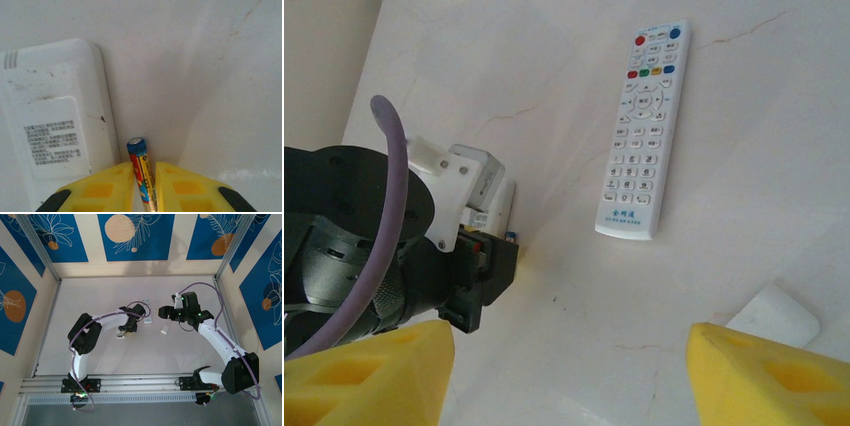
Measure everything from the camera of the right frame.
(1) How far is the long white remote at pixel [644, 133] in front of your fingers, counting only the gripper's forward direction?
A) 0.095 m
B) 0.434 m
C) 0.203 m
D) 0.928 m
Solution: C
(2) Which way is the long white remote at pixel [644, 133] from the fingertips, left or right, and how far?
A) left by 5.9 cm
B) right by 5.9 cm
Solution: B
